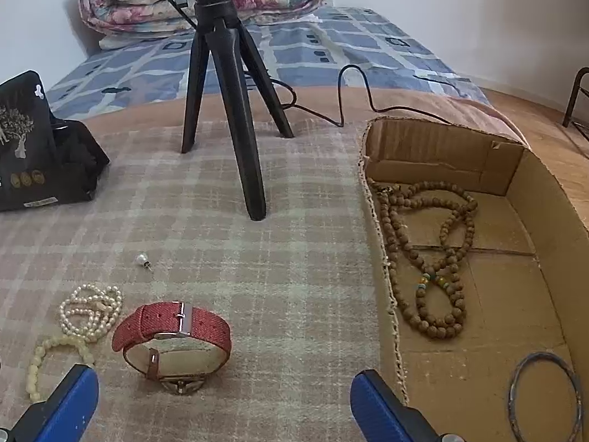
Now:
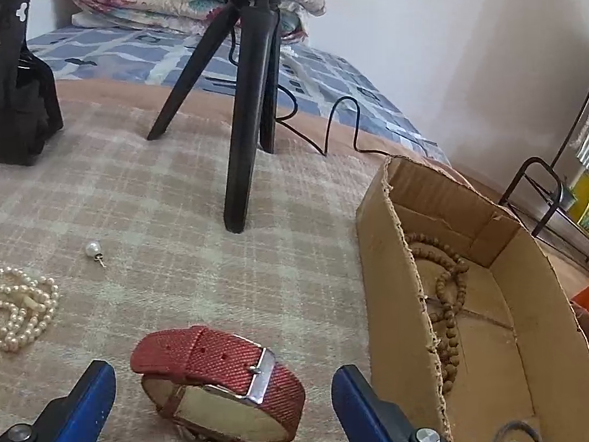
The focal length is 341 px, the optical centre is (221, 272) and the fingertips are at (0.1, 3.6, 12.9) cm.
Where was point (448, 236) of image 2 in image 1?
[454, 176]
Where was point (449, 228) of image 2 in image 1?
[452, 168]
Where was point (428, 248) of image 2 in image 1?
[433, 194]
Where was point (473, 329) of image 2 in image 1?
[487, 265]
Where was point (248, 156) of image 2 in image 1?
[251, 156]
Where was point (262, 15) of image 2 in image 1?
[223, 36]
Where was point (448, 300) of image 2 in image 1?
[453, 244]
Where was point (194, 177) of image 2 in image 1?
[220, 180]
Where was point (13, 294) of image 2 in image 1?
[89, 302]
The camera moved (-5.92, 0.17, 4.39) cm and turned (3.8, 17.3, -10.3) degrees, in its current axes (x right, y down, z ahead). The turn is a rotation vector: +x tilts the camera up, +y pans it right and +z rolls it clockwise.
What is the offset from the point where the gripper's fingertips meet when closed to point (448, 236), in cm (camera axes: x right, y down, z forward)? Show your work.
Match in image 1: (454, 176)
Lens distortion: too large to triangulate
Depth by eye ≈ 25.2 cm
Right of the camera ≈ 20.1 cm
Down from the camera ≈ -3.2 cm
From the fingertips = (right, down, depth) - fingertips = (20.1, -3.2, 25.2) - (0.1, 3.6, 12.9) = (20.0, -6.8, 12.3) cm
Would closing now pinch that exact spot? no
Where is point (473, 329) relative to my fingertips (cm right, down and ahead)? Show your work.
Match in image 1: (487, 265)
Lens distortion: large, but it mostly cancels out here
Without the rotation = (487, 265) rotated by (-3.8, -17.3, 10.3) degrees = (346, 319)
Parallax in x = 346 - 473 = -127 px
Pixels from centre = 346 - 221 = 125 px
Depth = (focal length * move right - pixels from centre * move ahead) / parallax = (341 * (-5.92) - 125 * 4.39) / (-127) = (-2018.72 - 548.75) / (-127) = -2567.47 / (-127) = 20.2 cm
Right of the camera ≈ 19.0 cm
Down from the camera ≈ 4.2 cm
From the fingertips = (right, down, depth) - fingertips = (19.0, 4.2, 20.2) - (0.1, 3.6, 12.9) = (18.9, 0.6, 7.3) cm
Would closing now pinch that exact spot? no
